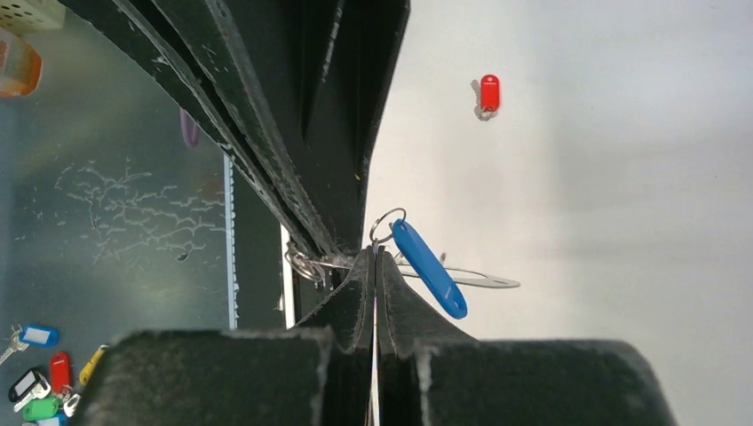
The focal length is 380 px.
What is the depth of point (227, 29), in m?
0.075
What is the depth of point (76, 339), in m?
0.469
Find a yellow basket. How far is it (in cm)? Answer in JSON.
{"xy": [22, 21], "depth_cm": 51.4}
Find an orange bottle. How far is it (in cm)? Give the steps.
Location: (19, 57)
Edges: (20, 39), (20, 95)
Size in pixels = 95 - 39 = 56 px
Actual size ≈ 7.2 cm
Depth = focal length × actual size / size in pixels = 380 × 7.2 / 56 = 48.9 cm
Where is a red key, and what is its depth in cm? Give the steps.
Location: (61, 361)
Edges: (60, 351), (60, 393)
Size in pixels = 393 - 351 = 42 px
Actual size ≈ 4.8 cm
Depth = focal length × actual size / size in pixels = 380 × 4.8 / 42 = 43.4 cm
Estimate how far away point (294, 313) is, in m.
0.449
